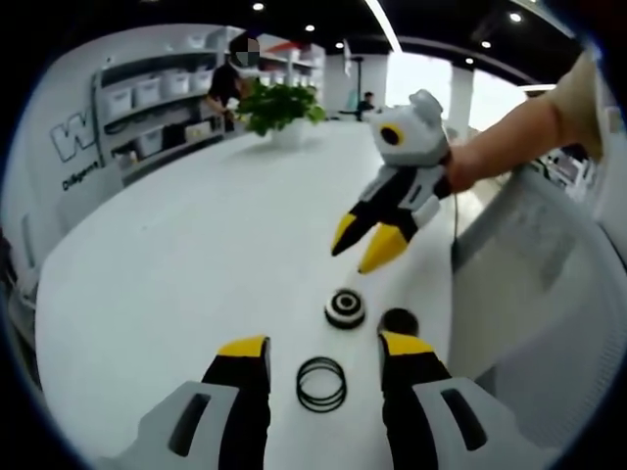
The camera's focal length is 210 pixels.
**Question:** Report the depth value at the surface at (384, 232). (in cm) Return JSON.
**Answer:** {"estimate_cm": 17.5}

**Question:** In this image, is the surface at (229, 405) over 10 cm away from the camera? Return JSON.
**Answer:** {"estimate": false}

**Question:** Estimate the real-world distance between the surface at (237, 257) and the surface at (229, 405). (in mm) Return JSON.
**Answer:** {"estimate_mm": 258}

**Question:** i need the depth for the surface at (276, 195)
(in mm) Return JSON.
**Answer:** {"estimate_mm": 441}

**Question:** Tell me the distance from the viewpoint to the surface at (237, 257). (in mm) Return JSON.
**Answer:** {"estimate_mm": 288}

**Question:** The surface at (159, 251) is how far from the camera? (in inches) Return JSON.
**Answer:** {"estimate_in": 11.6}

